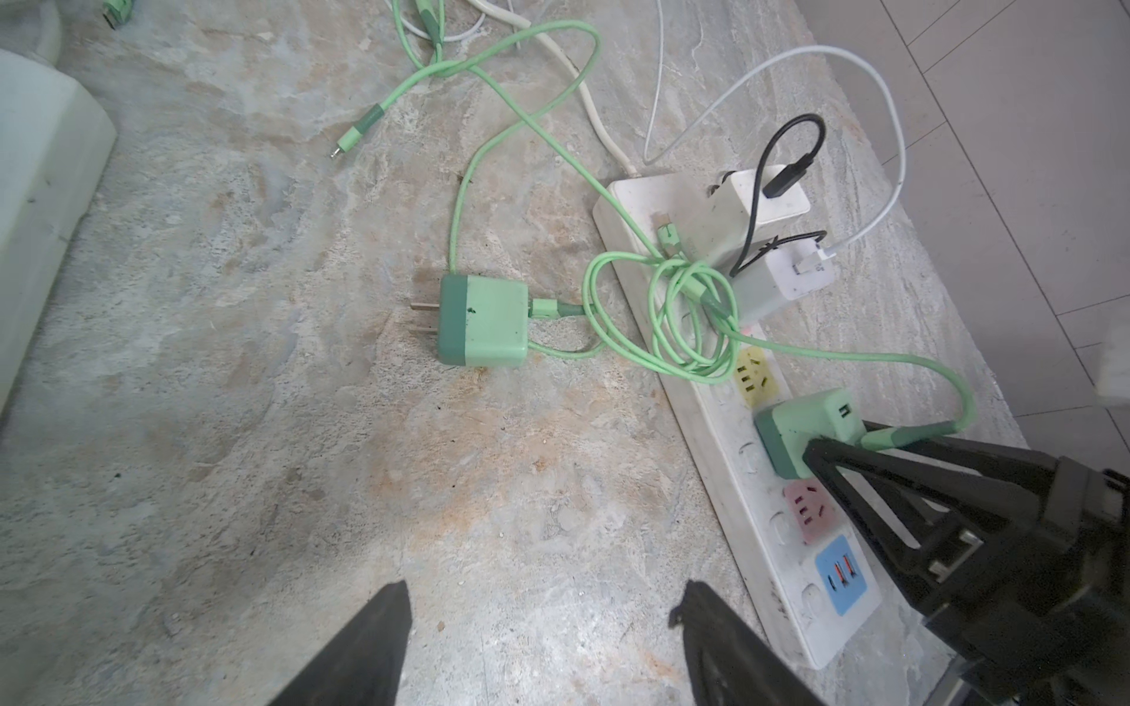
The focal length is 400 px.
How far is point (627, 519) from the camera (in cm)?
23.1
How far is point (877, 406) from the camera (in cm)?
34.7
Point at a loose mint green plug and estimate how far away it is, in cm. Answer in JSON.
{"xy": [483, 321], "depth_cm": 19.7}
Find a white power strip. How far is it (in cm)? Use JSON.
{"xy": [721, 465], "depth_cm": 24.8}
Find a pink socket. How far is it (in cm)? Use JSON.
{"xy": [807, 510], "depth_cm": 26.1}
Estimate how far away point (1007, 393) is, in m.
0.468
